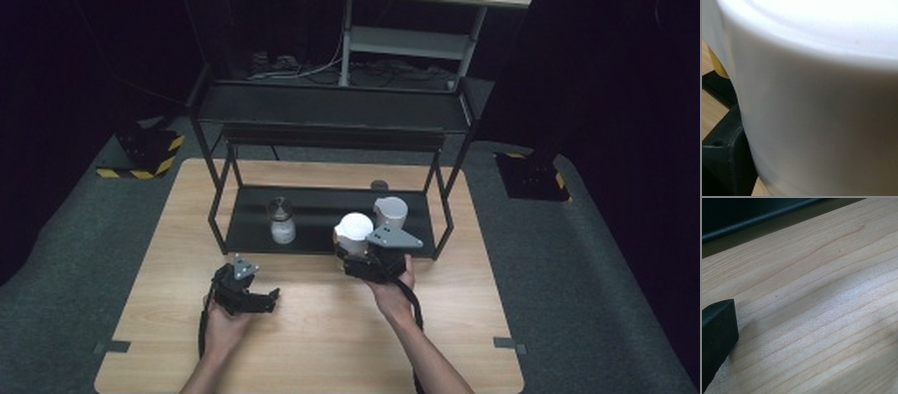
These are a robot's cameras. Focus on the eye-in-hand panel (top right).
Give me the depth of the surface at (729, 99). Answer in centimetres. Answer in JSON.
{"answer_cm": 31.6}
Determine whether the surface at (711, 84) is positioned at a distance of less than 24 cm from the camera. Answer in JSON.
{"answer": false}
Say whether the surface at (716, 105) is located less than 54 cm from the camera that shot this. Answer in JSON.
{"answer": true}
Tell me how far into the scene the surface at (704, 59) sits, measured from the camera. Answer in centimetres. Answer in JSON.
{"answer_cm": 41.9}
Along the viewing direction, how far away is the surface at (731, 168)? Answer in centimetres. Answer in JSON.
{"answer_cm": 6.9}
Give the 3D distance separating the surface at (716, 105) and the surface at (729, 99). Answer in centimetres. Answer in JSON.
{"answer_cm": 2.3}
